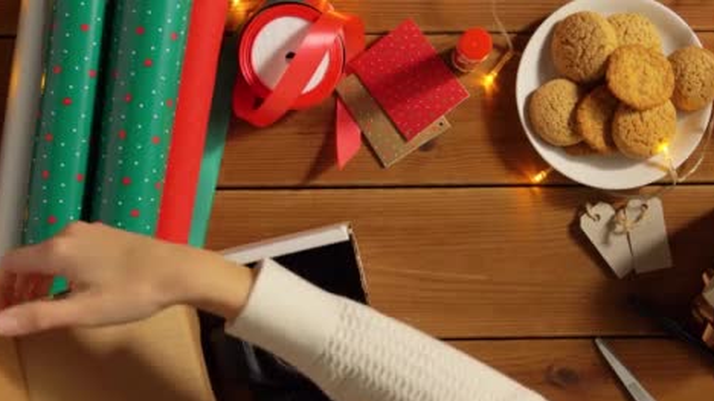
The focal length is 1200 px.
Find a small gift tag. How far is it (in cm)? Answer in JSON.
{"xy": [607, 238], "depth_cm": 94.5}
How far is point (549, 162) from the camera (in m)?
0.924
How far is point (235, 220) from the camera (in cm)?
93.6
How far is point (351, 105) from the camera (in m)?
0.940
